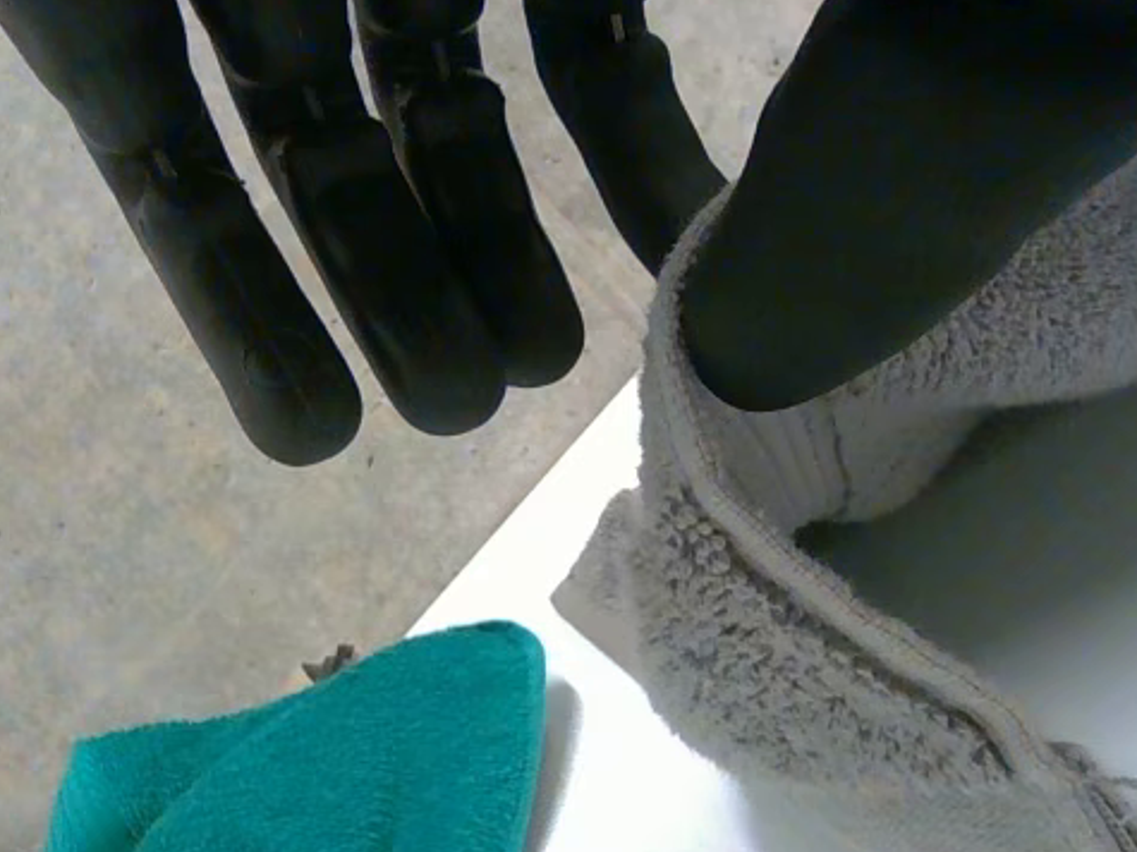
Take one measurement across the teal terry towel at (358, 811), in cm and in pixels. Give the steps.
Actual size ~ 17.0 cm
Opposite edges: (53, 811), (530, 811)
Size in pixels = 530 - 53 = 477 px
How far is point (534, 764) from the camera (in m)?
0.331
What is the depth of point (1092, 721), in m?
0.210
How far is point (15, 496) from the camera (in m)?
0.585
